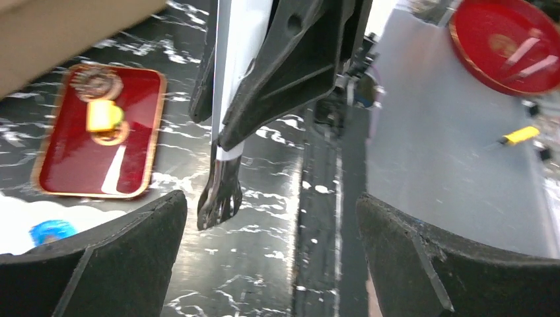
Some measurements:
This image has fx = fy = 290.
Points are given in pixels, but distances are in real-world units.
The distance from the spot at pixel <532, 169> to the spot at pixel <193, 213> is 26.9 in.
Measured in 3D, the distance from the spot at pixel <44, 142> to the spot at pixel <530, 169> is 36.3 in.
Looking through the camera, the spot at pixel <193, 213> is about 18.3 in away.
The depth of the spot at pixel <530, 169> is 23.1 in.
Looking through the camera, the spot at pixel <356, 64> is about 18.7 in away.
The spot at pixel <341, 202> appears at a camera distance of 19.9 in.
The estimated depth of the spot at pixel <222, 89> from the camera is 6.1 in.
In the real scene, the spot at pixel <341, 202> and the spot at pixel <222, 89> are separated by 15.6 in, point to point.
